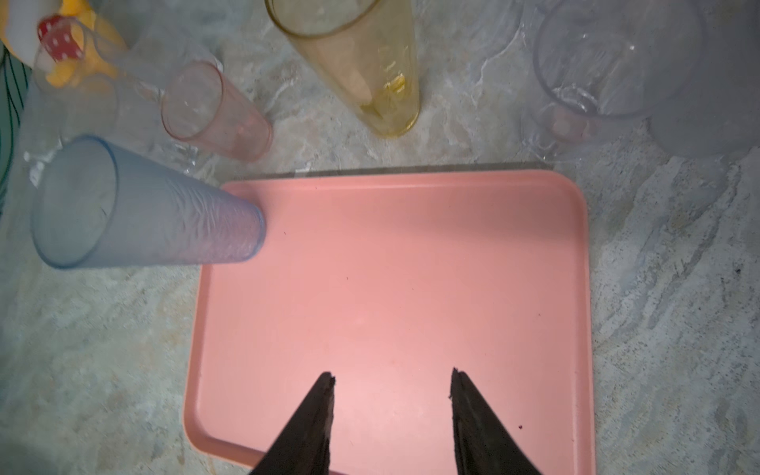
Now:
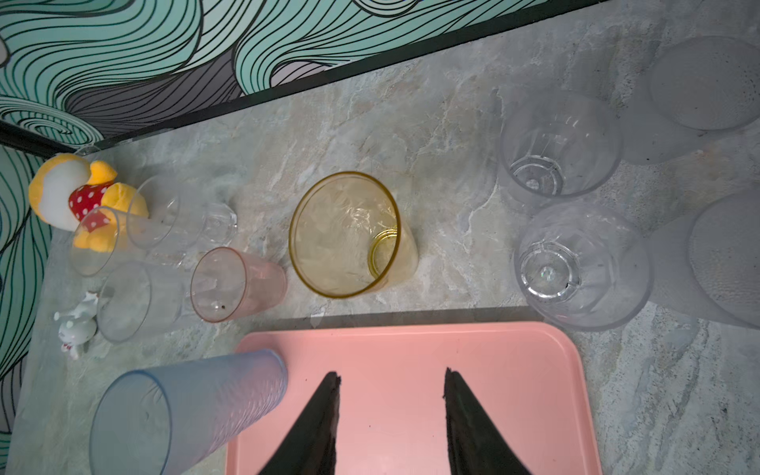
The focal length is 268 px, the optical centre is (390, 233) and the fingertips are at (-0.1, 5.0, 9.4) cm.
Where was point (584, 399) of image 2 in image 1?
[583, 251]
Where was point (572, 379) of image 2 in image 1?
[573, 234]
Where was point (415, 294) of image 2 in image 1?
[411, 149]
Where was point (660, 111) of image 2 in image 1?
out of view
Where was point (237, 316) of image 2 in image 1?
[210, 147]
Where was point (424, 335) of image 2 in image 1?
[416, 188]
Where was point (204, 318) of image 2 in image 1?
[172, 135]
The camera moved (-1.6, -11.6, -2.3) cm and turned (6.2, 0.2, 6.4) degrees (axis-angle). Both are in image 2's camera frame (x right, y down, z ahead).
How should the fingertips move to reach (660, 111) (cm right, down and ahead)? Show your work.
Match in image 1: out of view, so can't triangulate
Estimated depth ≈ 20.2 cm
Right of the camera ≈ 20.4 cm
Down from the camera ≈ -8.7 cm
Offset = (right, down, depth) - fingertips = (20.4, -8.7, 20.2) - (-0.1, 5.0, 9.4) = (20.5, -13.7, 10.8) cm
Between the fingers? no
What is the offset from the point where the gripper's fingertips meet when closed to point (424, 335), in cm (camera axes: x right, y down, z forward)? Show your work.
Match in image 1: (416, 188)
Lens distortion: small, but non-square pixels can throw off triangulation
Estimated depth ≈ 28.5 cm
Right of the camera ≈ 3.6 cm
Down from the camera ≈ 10.1 cm
Offset = (right, down, depth) - fingertips = (3.6, 10.1, 28.5) - (-0.1, 5.0, 9.4) = (3.7, 5.1, 19.1) cm
Between the fingers? no
